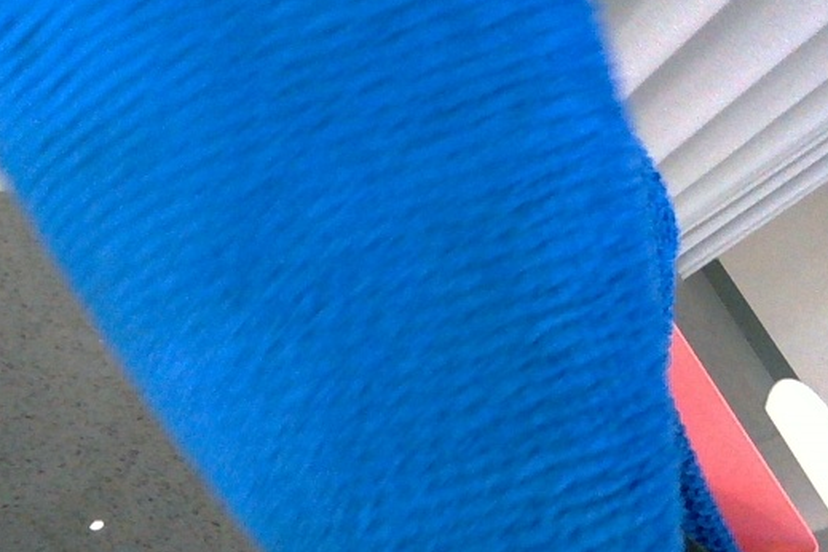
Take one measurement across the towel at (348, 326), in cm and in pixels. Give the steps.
Real size ≈ 5.7 cm
Opposite edges: (175, 438), (638, 140)
Apparent size = √((638 − 175)² + (438 − 140)²) = 551 px
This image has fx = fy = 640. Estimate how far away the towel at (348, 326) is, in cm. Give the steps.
Distance from the camera = focal length × real size / apparent size = 640 × 5.7 / 551 = 6.6 cm
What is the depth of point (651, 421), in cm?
6.3
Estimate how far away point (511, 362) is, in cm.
6.1
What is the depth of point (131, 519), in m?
0.361
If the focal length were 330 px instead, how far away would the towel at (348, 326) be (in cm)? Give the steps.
Distance from the camera = focal length × real size / apparent size = 330 × 5.7 / 551 = 3.4 cm
